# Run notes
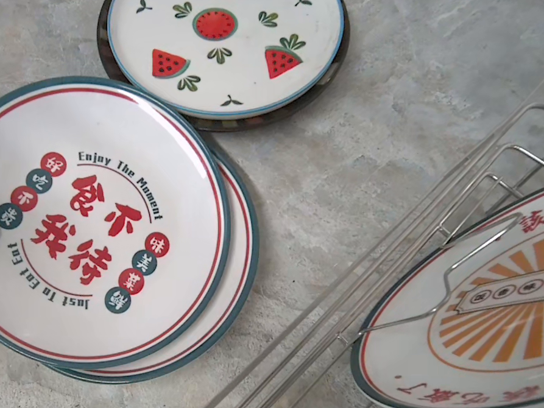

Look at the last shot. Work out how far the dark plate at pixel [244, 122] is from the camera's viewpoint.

13.7 in

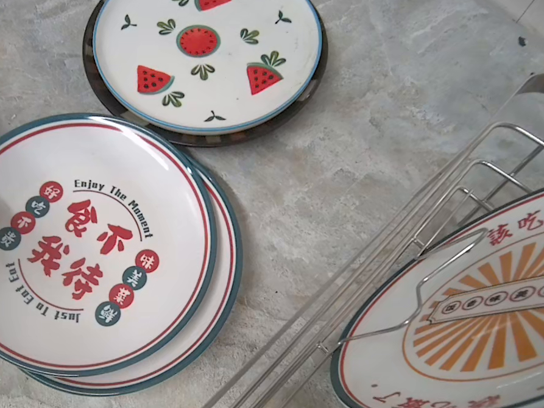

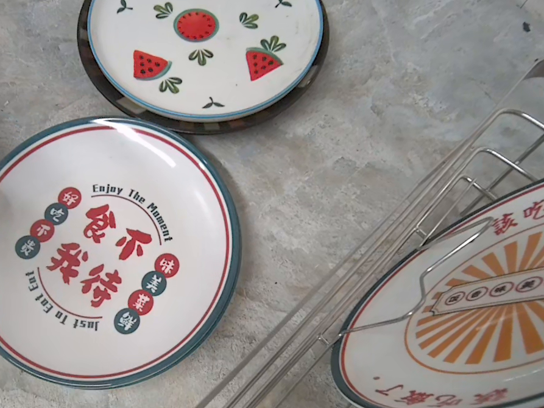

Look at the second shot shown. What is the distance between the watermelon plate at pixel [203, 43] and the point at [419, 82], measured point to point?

8.2 in

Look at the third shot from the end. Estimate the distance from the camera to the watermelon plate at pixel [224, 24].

16.1 in

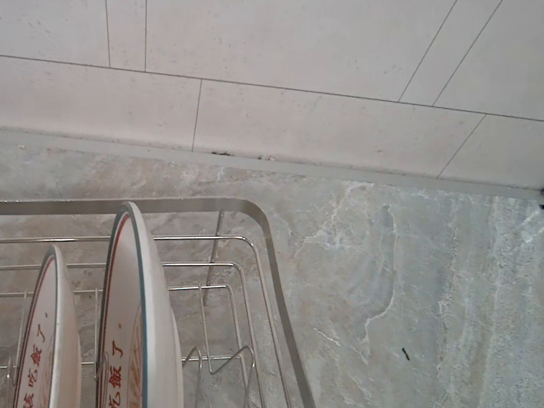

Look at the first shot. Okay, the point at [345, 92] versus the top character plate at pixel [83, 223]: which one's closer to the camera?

the top character plate at pixel [83, 223]

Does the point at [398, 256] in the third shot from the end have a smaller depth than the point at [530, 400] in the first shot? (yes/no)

no

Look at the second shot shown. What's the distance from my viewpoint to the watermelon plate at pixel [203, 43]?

16.2 in

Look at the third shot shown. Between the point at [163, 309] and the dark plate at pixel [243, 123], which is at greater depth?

the dark plate at pixel [243, 123]

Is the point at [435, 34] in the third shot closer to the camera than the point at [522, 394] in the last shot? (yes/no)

no

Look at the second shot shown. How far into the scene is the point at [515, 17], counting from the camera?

21.6 in

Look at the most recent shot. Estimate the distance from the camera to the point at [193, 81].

18.0 in

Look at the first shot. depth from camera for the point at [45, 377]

9.7 in

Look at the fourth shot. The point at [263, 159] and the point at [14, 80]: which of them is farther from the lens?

the point at [263, 159]

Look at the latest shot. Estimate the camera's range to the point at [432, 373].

15.5 in

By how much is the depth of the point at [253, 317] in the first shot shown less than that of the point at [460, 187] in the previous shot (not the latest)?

3.7 in

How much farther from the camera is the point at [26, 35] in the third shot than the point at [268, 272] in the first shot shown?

2.9 in

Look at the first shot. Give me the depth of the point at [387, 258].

13.3 in

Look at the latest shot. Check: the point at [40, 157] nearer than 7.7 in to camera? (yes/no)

no

